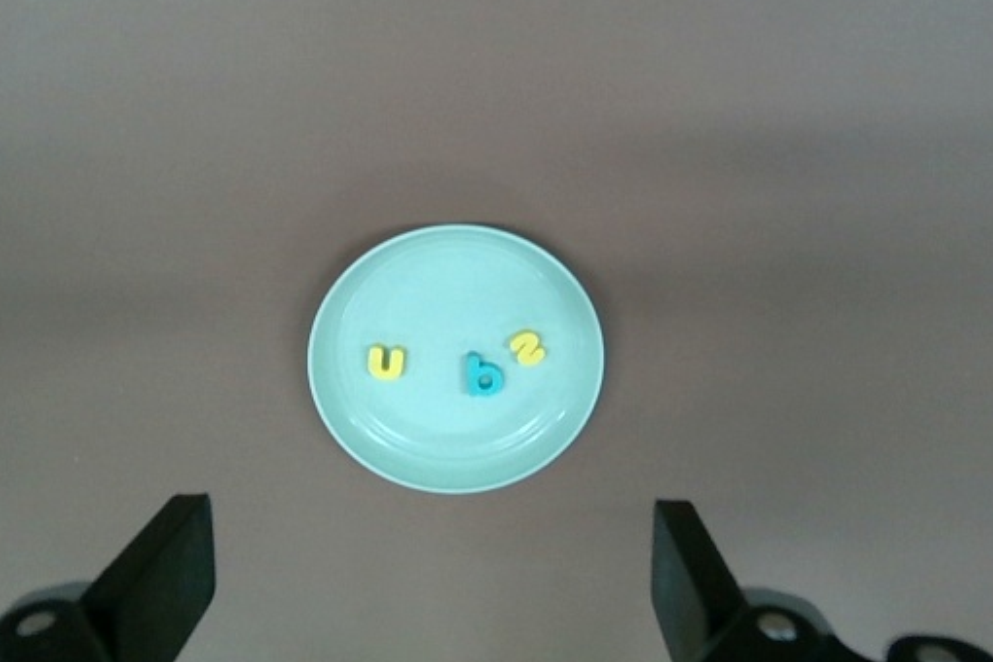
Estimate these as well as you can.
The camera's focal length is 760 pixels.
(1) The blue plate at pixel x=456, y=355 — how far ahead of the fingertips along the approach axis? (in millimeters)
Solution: Approx. 356 millimeters.
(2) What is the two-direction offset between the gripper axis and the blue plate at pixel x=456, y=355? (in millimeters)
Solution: Left by 9 millimeters, down by 60 millimeters.
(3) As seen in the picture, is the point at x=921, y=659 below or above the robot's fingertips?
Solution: Below.
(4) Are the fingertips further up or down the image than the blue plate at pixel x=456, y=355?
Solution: Down.
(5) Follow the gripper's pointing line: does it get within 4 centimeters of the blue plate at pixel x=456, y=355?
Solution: Nope.
